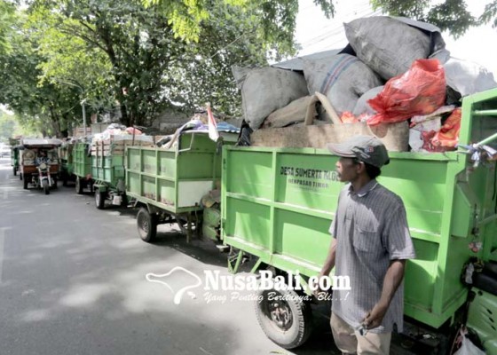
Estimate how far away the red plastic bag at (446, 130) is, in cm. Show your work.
Opposite edges: (456, 108), (450, 148)
Physical size: about 25.5 cm
Size in pixels = sqrt((456 - 450)^2 + (148 - 108)^2) = 40 px
Focal length: about 340 px
Depth = focal length * physical size / size in pixels = 340 * 25.5 / 40 = 216.8 cm
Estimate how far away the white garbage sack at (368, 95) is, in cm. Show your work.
Opposite edges: (353, 113), (383, 85)
Physical size: about 33.0 cm
Size in pixels = sqrt((383 - 353)^2 + (113 - 85)^2) = 41 px
Depth = focal length * physical size / size in pixels = 340 * 33.0 / 41 = 273.7 cm
